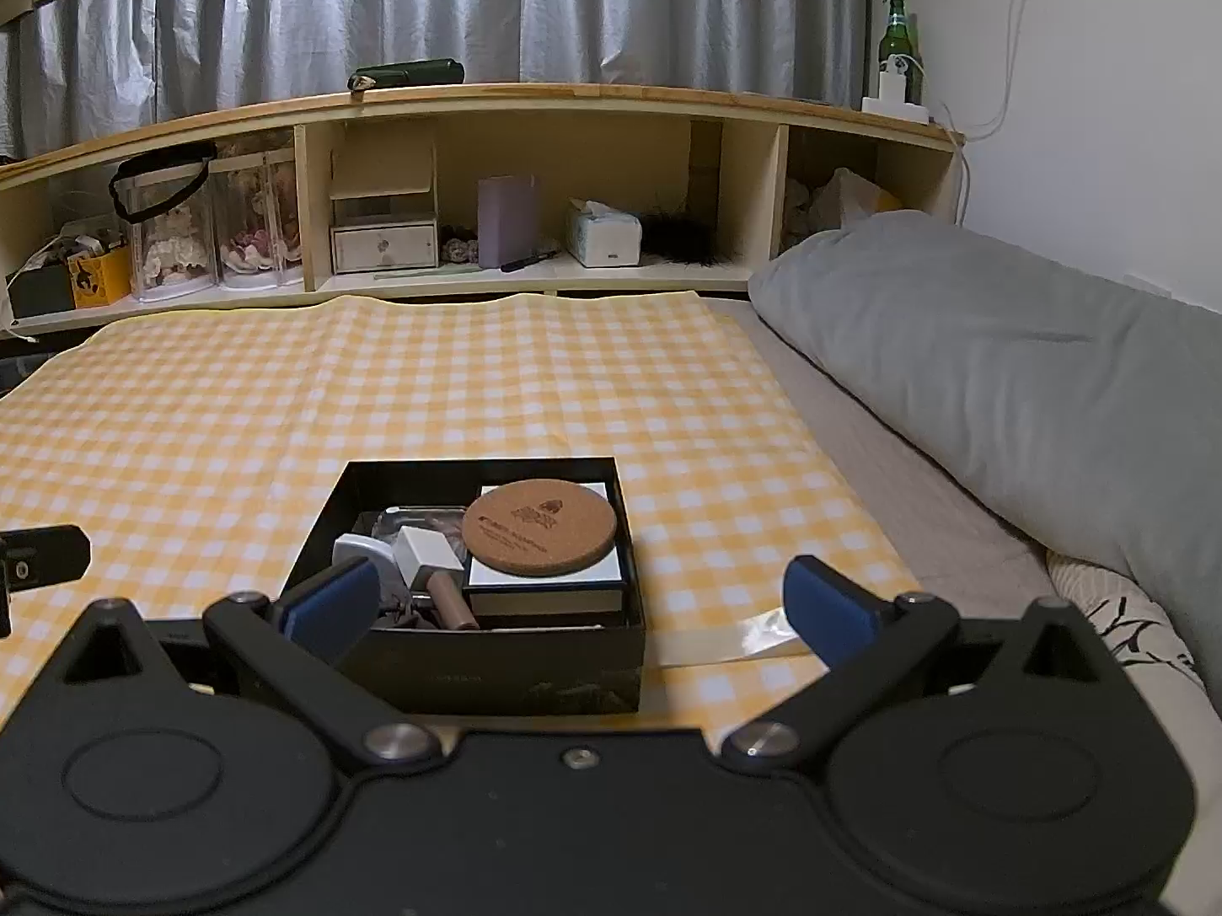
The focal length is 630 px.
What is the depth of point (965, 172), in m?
0.877
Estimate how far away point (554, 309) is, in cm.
84.3
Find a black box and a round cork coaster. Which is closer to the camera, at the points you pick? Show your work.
Black box: at (514, 670), depth ≈ 29.6 cm
Round cork coaster: at (533, 526), depth ≈ 38.6 cm
Compare the depths: 29.6 < 38.6
Closer: black box
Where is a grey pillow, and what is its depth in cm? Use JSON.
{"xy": [1085, 404], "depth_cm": 40.0}
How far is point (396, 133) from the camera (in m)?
0.920
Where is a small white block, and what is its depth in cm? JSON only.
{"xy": [420, 549], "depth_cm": 35.5}
